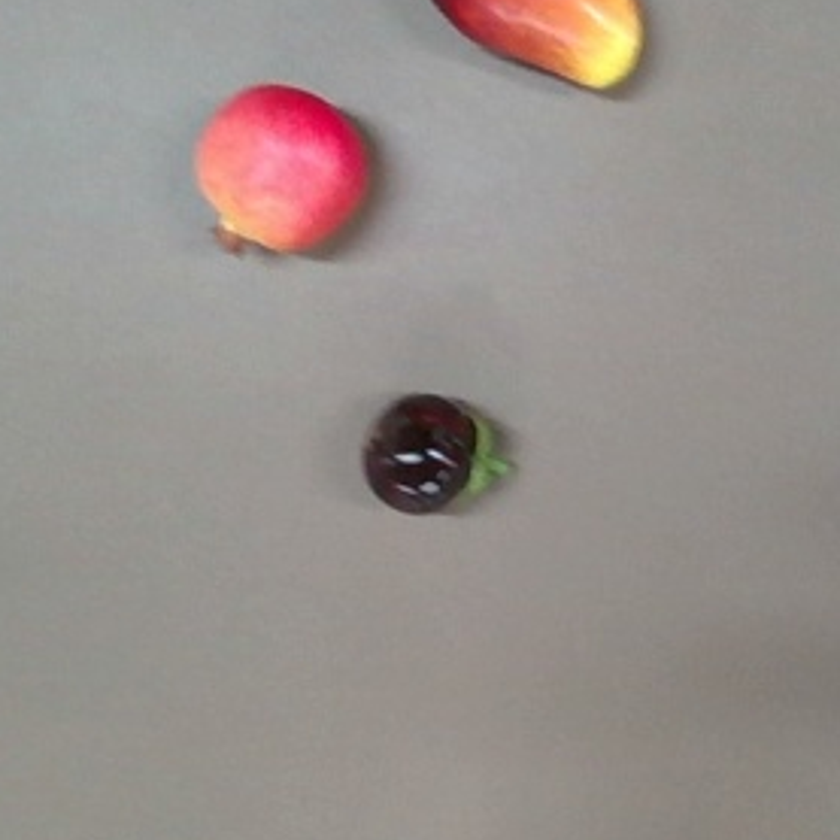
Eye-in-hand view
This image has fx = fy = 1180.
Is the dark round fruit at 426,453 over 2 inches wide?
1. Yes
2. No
1
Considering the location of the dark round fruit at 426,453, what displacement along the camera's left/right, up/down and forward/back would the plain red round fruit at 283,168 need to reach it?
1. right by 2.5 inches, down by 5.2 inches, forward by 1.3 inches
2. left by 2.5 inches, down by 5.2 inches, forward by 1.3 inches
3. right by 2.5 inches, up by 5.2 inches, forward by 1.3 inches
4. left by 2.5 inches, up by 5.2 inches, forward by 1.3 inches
1
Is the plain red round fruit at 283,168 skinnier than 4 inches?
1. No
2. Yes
2
